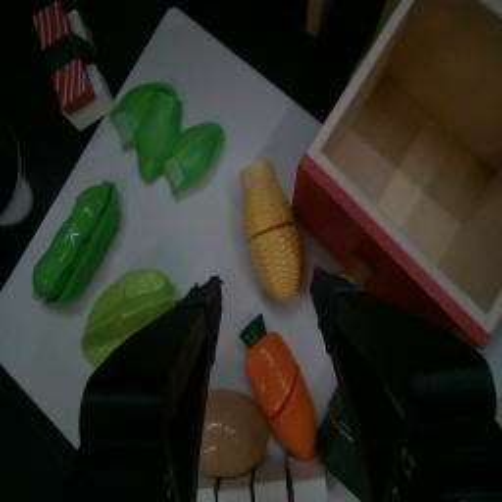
1. Any idea how wide the orange carrot at (x=279, y=387) is?
3.1 cm
2. How far would I have to move to get from the white board at (x=216, y=79) to the corn husk at (x=169, y=134) in a straight line?
5.8 cm
3. What's the camera depth reading for the yellow corn cob at (x=271, y=232)?
21.3 cm
4. How far off is the white board at (x=216, y=79) from whoever took this picture?
27.3 cm
5. Of the orange carrot at (x=279, y=387) and the red open box at (x=422, y=148), which one is farther from the camera?
the red open box
